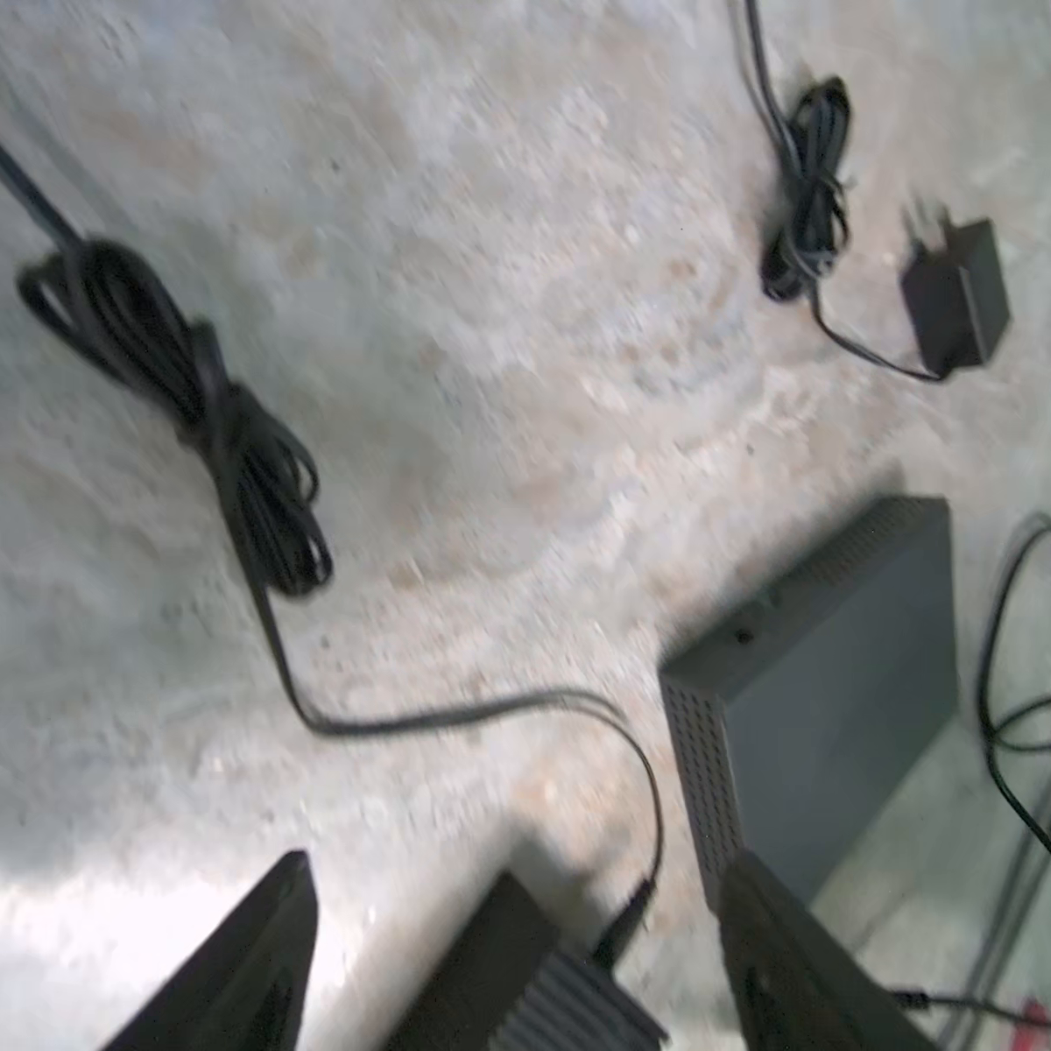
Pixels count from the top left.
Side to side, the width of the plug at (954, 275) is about 0.041 m.
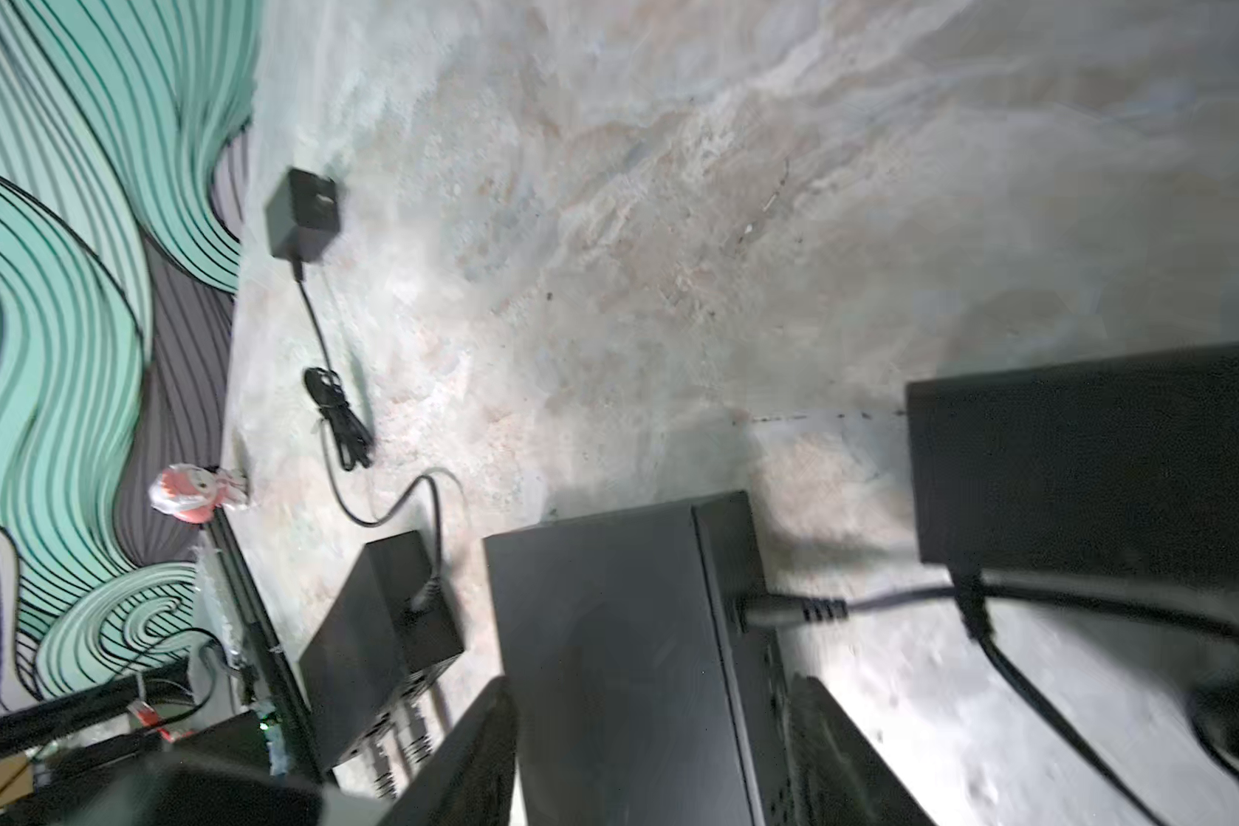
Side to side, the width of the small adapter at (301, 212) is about 0.050 m.
